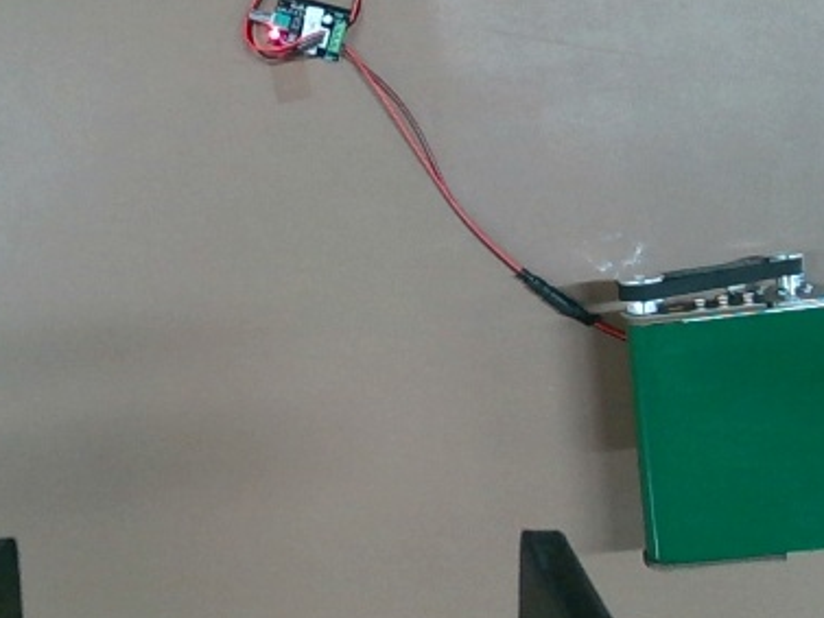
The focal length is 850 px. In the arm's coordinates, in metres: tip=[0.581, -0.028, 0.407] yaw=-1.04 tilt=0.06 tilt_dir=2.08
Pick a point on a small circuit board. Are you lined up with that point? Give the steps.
Small circuit board: pixel (318, 22)
Where the gripper would land: (349, 271)
Gap right in the image ~ -0.017 m
Gap up in the image ~ 0.168 m
Image right, in the arm's axes = (cos(yaw), sin(yaw)) = (cos(-1.04), sin(-1.04)) = (0.506, -0.862)
Image up, in the arm's axes = (-sin(yaw), cos(yaw)) = (0.862, 0.506)
Move = gap right * image right + gap up * image up = -0.017 * (0.506, -0.862) + 0.168 * (0.862, 0.506) = (0.136, 0.100) m
New position = tip + move = (0.581, -0.028) + (0.136, 0.100) = (0.717, 0.072) m
Distance to move = sqrt(0.136**2 + 0.100**2) = 0.169 m
Lined up (within 0.02 m)? 0.169 >= 0.02, so no
